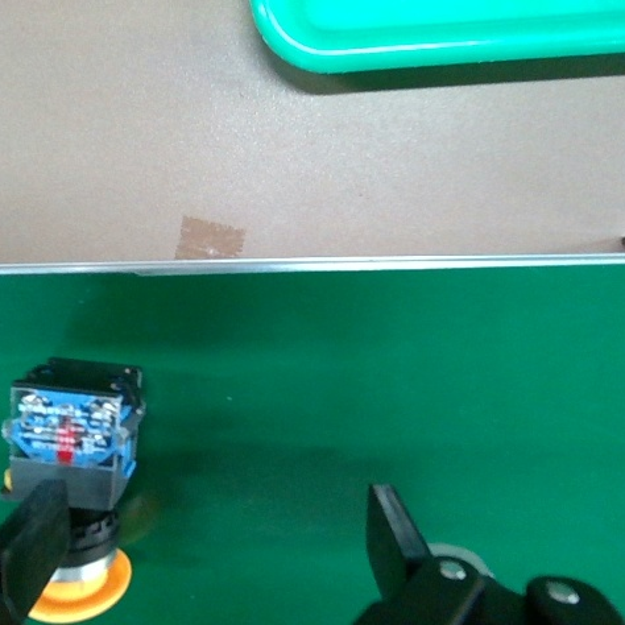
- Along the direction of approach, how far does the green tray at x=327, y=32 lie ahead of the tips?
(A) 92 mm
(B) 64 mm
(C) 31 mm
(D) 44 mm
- B
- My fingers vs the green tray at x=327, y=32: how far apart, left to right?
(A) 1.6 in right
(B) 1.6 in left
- A
